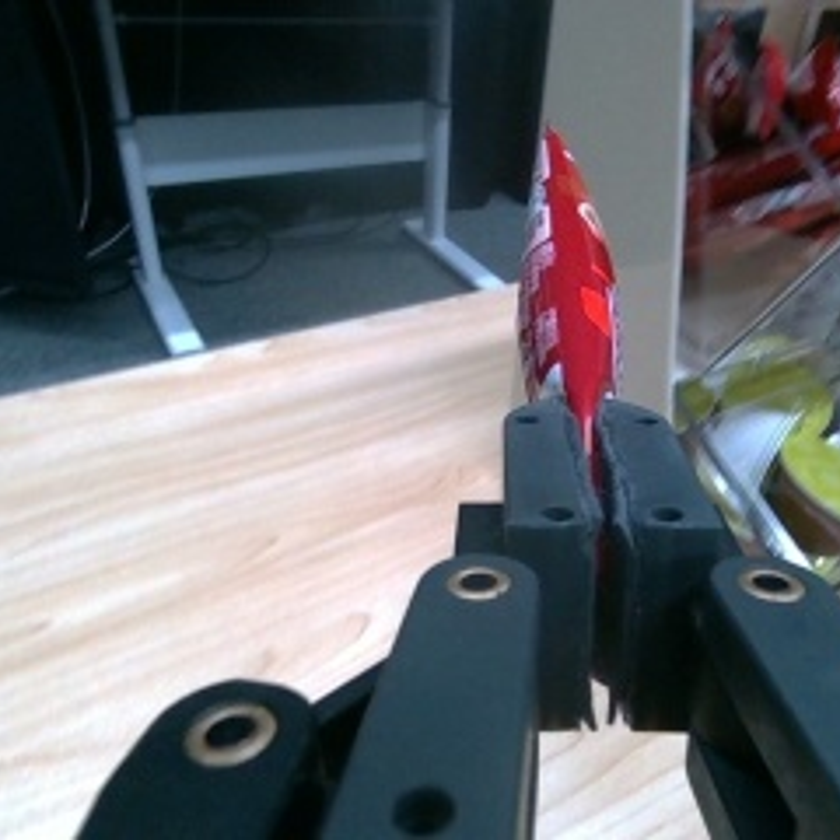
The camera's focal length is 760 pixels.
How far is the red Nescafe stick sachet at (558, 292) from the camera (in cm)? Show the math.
Physical size ≈ 1.8 cm
Endpoints: (519, 292), (614, 292)
Size in the image = 614 - 519 = 95 px
Depth = focal length × physical size / size in the image = 760 × 1.8 / 95 = 14.4 cm
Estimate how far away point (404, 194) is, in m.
2.351
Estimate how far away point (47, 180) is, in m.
1.388
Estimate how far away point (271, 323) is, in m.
1.749
